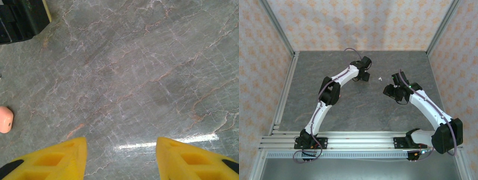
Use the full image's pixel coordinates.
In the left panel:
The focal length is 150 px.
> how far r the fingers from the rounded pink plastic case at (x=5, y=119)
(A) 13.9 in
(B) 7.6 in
(A)
